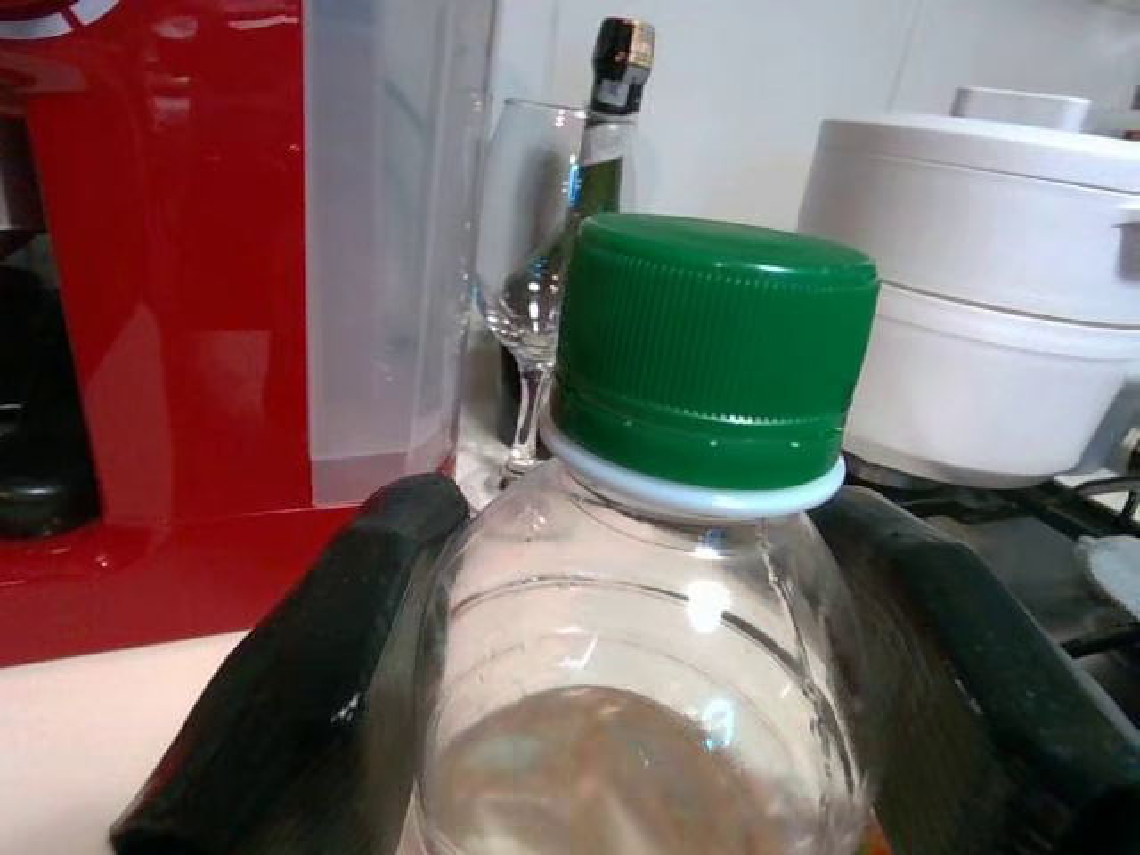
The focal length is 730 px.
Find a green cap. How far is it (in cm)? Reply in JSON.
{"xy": [713, 348], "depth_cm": 5.9}
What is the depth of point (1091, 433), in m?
0.36
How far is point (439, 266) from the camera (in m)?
0.24
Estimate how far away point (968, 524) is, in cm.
36.0
